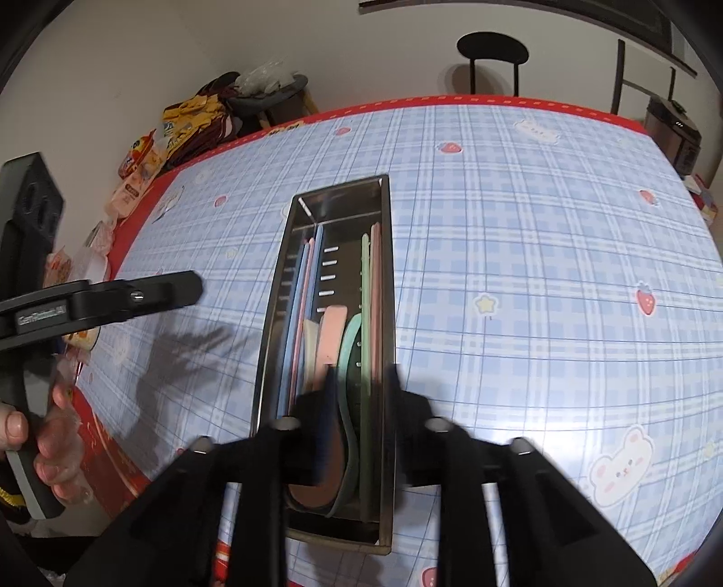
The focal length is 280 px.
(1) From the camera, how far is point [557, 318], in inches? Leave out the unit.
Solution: 6.7
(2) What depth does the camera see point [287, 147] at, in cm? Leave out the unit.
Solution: 40.8
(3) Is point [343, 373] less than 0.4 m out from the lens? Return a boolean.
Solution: True
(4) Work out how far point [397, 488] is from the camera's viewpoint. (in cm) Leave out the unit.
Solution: 15.4
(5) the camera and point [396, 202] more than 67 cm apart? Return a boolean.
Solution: False
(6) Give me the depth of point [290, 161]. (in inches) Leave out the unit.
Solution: 14.9
